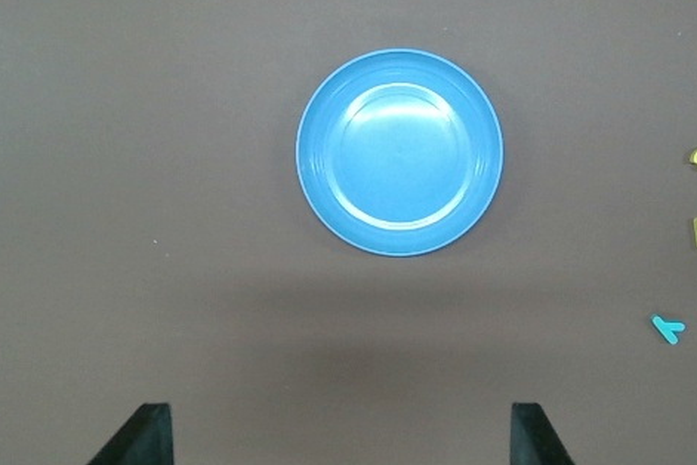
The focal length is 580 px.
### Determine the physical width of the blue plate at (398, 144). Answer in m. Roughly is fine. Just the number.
0.20

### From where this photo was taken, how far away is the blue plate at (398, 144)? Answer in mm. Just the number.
562

